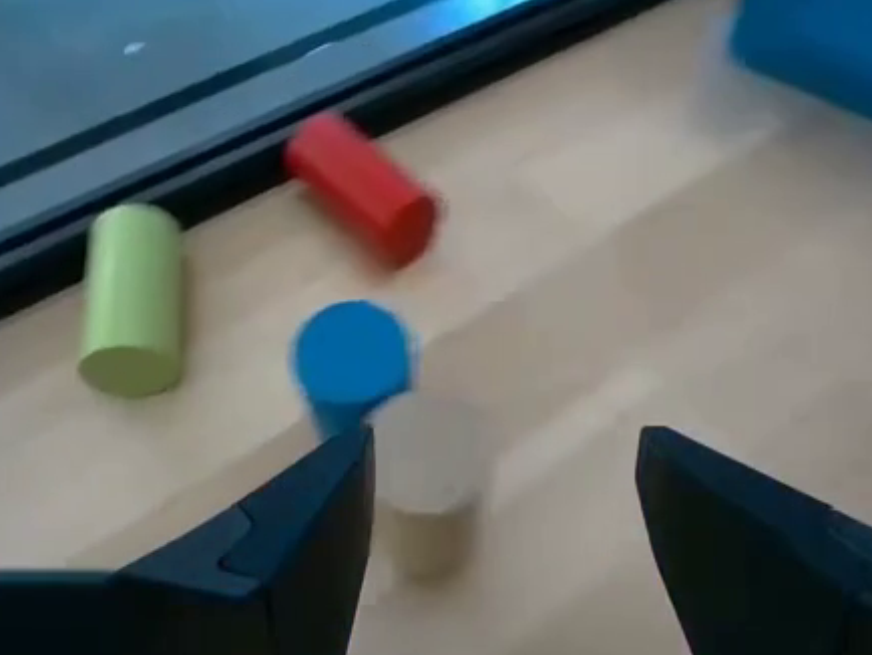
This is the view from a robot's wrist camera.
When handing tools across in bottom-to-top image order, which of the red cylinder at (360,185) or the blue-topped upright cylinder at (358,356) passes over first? The blue-topped upright cylinder.
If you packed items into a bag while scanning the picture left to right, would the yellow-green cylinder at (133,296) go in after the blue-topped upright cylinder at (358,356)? No.
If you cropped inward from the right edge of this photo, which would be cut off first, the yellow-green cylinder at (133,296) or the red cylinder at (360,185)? The red cylinder.
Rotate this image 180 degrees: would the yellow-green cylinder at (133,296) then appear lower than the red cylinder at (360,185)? No.
